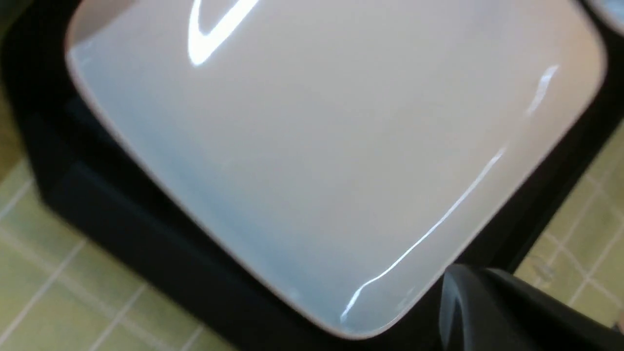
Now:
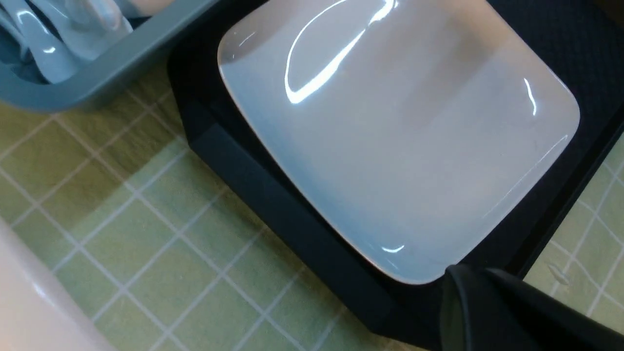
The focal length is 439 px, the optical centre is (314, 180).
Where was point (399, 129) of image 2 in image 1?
[349, 107]
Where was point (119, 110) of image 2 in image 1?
out of view
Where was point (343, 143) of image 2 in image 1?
[271, 135]
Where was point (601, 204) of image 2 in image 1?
[605, 175]
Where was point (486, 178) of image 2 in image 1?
[462, 162]
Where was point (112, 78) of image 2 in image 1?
out of view
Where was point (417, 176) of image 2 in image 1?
[372, 171]
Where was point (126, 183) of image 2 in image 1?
out of view
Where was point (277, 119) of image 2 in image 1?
[173, 111]
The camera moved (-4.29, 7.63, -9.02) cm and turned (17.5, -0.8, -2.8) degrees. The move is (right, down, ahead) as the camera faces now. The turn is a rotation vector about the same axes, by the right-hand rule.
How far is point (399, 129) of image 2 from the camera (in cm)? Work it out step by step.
In image 1: (349, 107)
Lens distortion: small
Without the rotation = (349, 107) rotated by (-17.5, 0.8, 2.8) degrees = (355, 244)
Disparity in y = 244 - 129 = 115 px
Pixels from centre = 244 - 180 = 64 px
Depth = (focal length * move down - pixels from centre * move ahead) / disparity = (439 * 7.63 - 64 * (-9.02)) / 115 = (3349.57 - (-577.28)) / 115 = 3926.85 / 115 = 34.1 cm
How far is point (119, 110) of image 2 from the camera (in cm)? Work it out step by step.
In image 1: out of view, so can't triangulate
Estimated depth ≈ 31.2 cm
